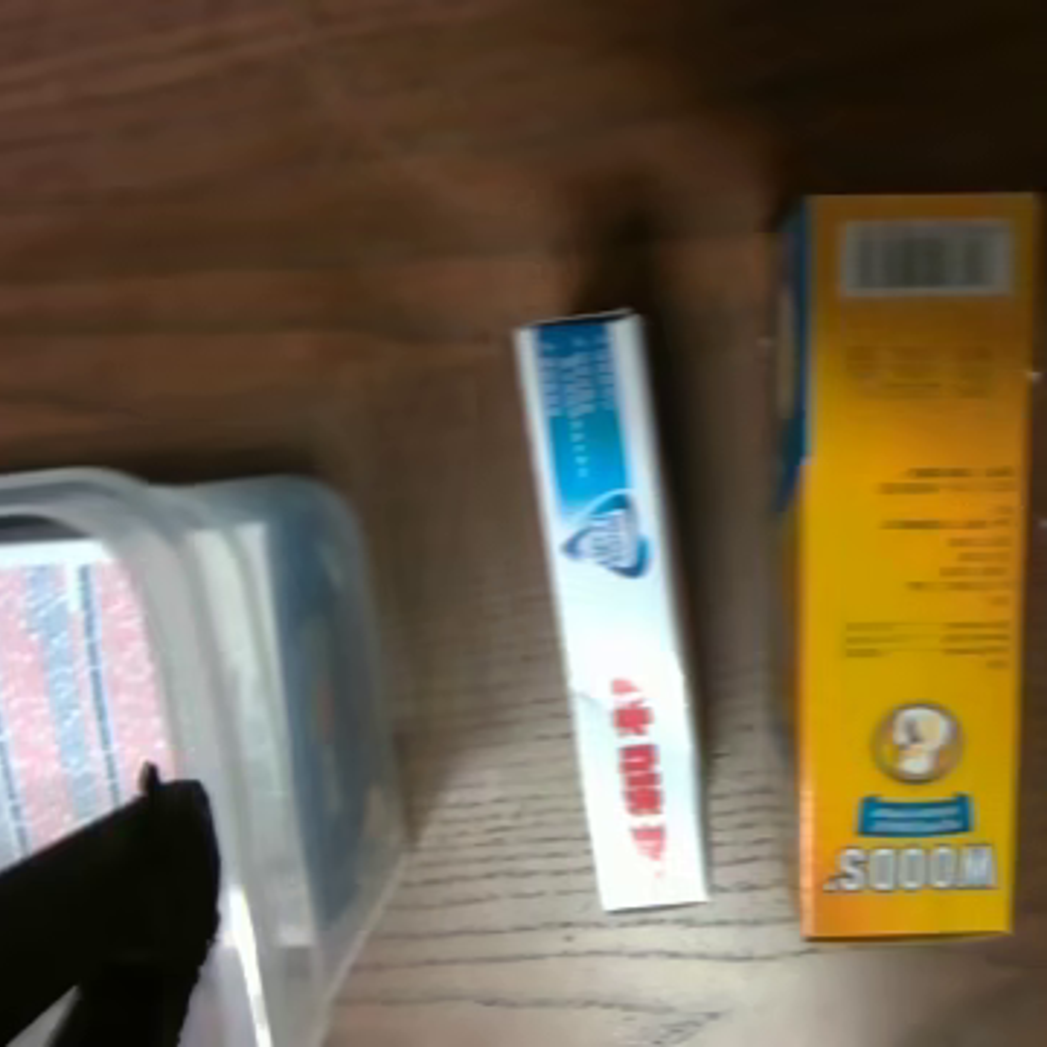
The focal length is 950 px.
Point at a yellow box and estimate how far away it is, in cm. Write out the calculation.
Pixel: (908, 266)
Edge pixels: (908, 196), (908, 935)
Apparent span = 935 − 196 = 739 px
Real span ≈ 13.8 cm
Distance = focal length × real span / apparent span = 950 × 13.8 / 739 = 17.7 cm
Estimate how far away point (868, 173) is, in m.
0.216
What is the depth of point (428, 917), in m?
0.252
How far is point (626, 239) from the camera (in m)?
0.222
